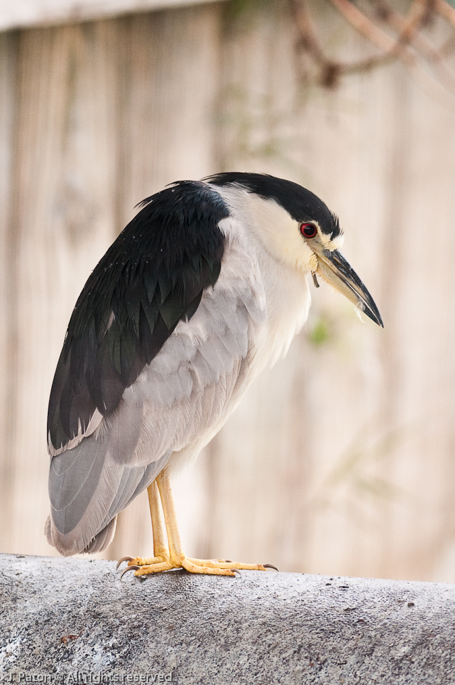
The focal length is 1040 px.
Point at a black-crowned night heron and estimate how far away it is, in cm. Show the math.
Pixel: (180, 348)
Edge pixels: (59, 551), (279, 181)
Size in the image = √((279 − 59)² + (551 − 181)²) = 430 px
Actual size ≈ 37.0 cm
Distance = focal length × actual size ÷ size in the image = 1040 × 37.0 ÷ 430 = 89.5 cm
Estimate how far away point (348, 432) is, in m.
1.208
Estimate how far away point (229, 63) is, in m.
1.176
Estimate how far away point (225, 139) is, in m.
1.191
